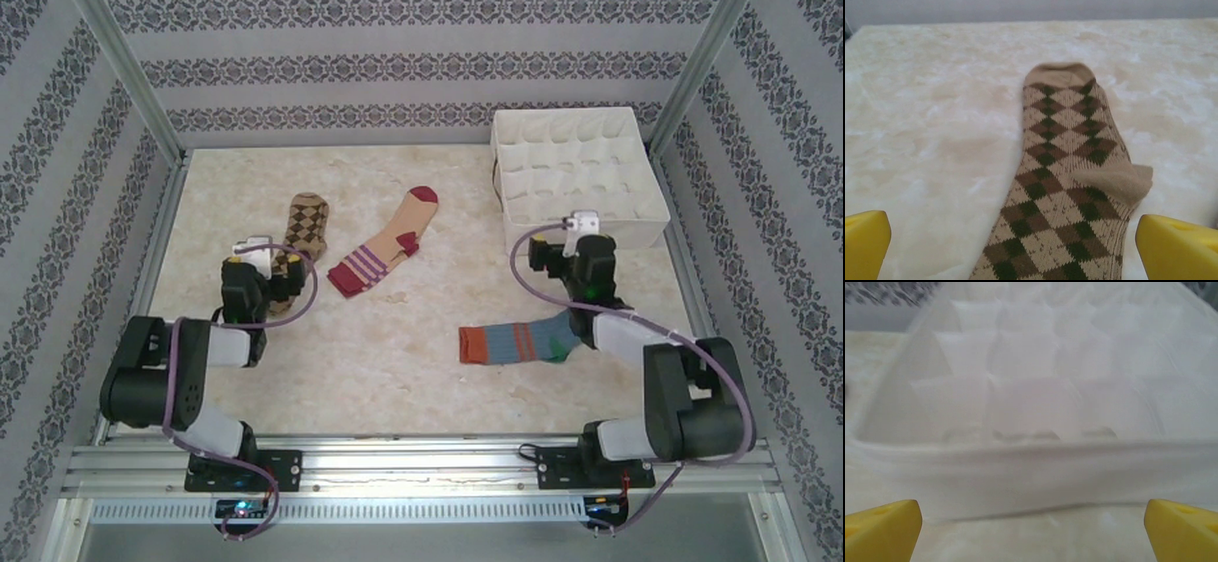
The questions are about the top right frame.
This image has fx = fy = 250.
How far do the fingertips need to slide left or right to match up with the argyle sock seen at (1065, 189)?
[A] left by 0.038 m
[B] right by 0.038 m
[B]
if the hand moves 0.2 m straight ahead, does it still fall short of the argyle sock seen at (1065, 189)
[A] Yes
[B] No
[B]
